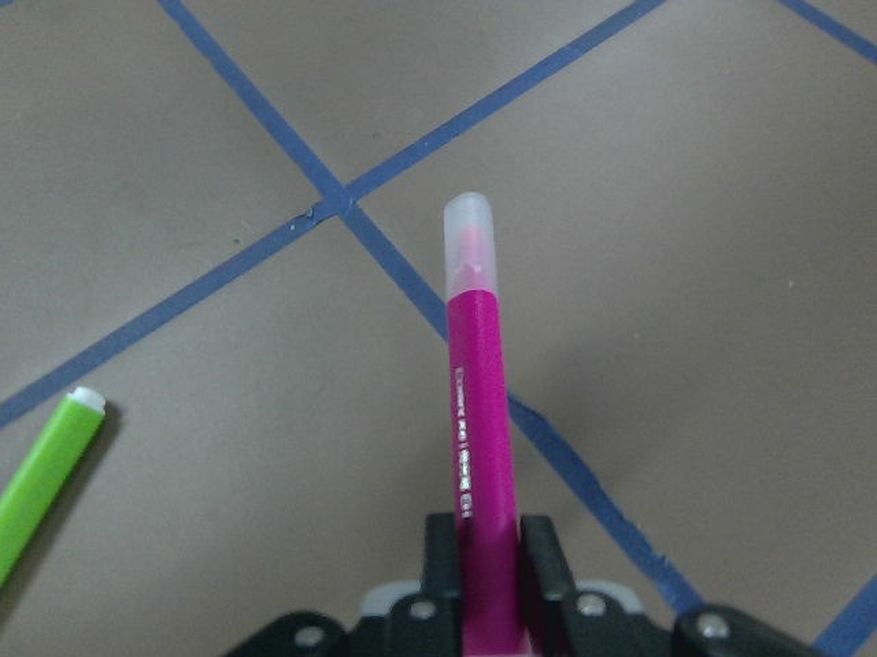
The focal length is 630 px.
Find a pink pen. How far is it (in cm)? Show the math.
Location: (485, 507)
Edge pixels: (453, 426), (508, 423)
Span in pixels = sqrt((508 - 453)^2 + (426 - 423)^2) = 55 px
Actual span ≈ 1.4 cm
Distance = focal length * actual span / span in pixels = 630 * 1.4 / 55 = 16.0 cm
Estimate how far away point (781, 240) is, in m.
0.252
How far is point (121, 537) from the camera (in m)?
0.221
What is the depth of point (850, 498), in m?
0.208
